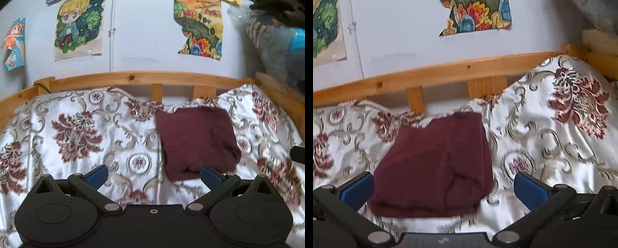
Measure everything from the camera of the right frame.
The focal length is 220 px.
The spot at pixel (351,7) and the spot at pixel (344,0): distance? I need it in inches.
Somewhere around 1.8 inches.
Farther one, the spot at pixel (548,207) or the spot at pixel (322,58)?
Looks like the spot at pixel (322,58).
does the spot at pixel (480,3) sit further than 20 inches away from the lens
yep
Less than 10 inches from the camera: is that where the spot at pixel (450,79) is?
nope
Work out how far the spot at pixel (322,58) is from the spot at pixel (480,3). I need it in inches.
Estimated: 24.0 inches.
